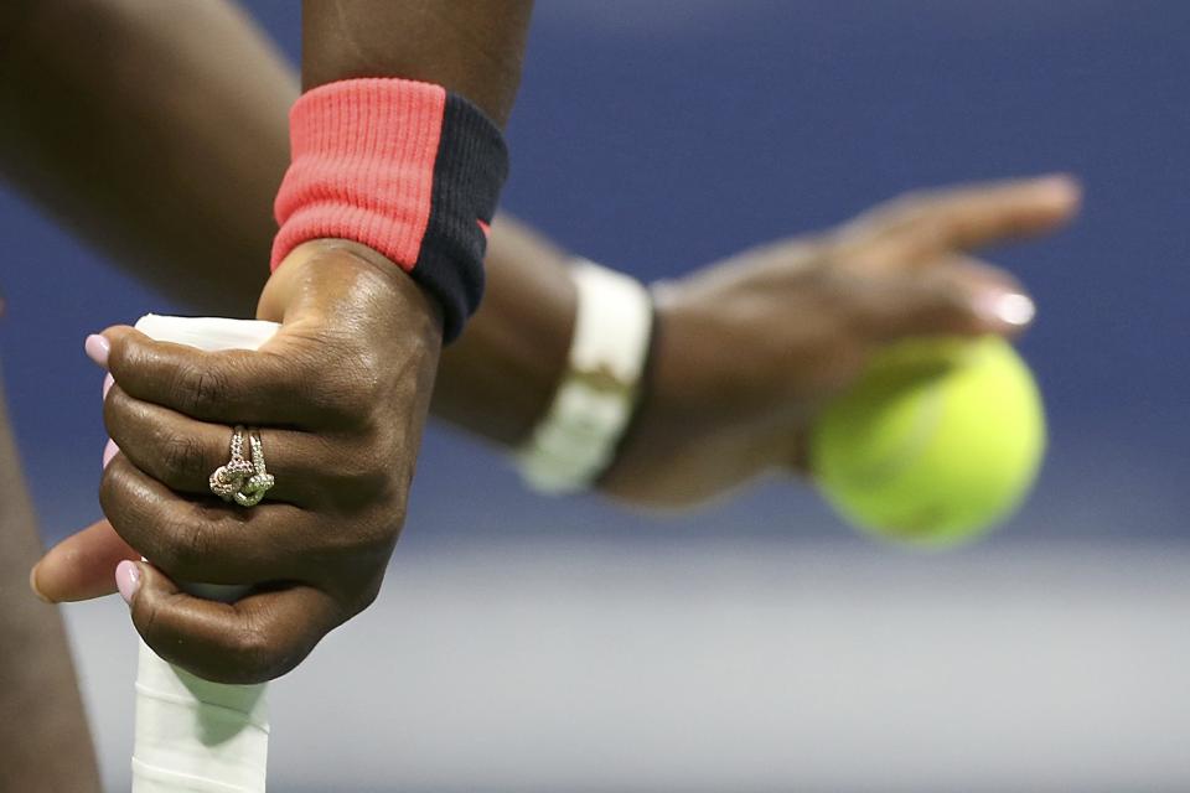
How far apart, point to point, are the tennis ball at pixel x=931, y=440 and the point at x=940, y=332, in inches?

About 1.5 inches apart.

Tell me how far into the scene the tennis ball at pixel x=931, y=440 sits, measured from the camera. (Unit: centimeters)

Looks like 76.2 centimeters.

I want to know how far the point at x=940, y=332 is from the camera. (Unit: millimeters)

Its depth is about 737 millimeters.

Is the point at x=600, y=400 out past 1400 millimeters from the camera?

No.

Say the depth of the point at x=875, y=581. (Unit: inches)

I'd estimate 41.4 inches.

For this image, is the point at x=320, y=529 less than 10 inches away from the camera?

No.

